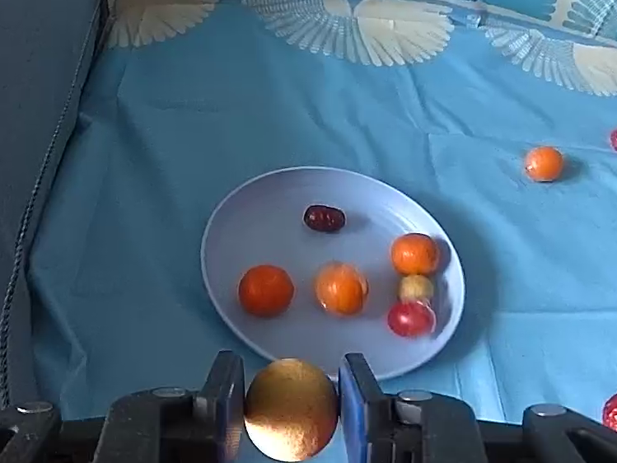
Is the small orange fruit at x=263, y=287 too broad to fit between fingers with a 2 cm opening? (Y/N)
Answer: Y
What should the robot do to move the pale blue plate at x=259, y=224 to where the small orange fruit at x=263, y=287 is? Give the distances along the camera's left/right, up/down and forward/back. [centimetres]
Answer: right: 0.6, then down: 4.3, then back: 5.7
